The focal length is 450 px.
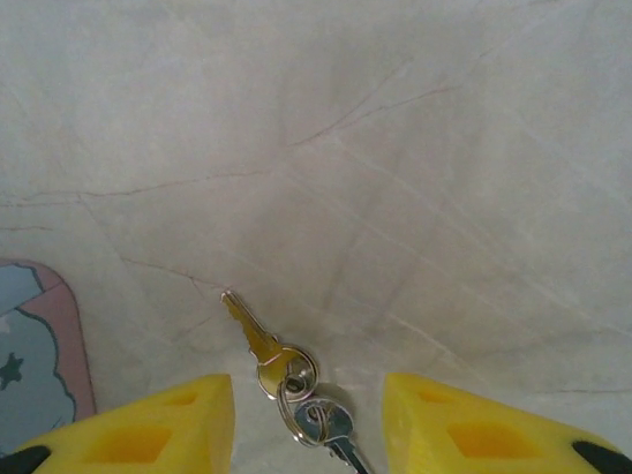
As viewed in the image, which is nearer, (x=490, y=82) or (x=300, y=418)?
(x=490, y=82)

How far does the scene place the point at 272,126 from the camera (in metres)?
0.09

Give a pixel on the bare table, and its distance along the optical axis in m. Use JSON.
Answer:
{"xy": [397, 120], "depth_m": 0.085}

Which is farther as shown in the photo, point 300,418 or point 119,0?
point 300,418

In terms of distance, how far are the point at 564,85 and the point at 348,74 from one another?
3.7 centimetres

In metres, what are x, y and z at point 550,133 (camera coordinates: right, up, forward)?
(0.042, 0.019, 0.081)

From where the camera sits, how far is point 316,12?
0.267ft

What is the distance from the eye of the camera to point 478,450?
0.07 m

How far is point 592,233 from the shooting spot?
3.37 inches

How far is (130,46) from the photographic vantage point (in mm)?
89

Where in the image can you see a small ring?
(295,392)

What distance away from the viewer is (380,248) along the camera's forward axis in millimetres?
94

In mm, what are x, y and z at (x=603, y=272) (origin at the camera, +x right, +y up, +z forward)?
(55, -7, 87)

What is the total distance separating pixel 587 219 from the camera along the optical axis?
0.279 feet

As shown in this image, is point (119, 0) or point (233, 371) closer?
point (119, 0)

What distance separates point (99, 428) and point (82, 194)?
0.179 feet

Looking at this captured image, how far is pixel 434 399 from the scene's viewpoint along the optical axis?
8.1 centimetres

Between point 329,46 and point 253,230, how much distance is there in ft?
0.13

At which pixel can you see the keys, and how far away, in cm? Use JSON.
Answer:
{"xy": [281, 370], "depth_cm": 10.4}
